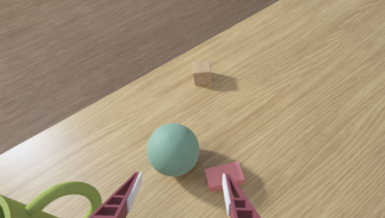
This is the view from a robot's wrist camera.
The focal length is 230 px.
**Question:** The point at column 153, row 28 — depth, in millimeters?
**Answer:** 749

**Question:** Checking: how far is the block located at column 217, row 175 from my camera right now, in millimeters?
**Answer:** 243

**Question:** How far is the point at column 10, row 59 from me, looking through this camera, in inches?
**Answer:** 22.1

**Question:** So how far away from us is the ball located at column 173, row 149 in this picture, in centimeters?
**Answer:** 22.4

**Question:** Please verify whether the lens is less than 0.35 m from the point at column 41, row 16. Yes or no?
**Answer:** No.

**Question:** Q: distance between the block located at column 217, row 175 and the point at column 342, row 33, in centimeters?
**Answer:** 32.1

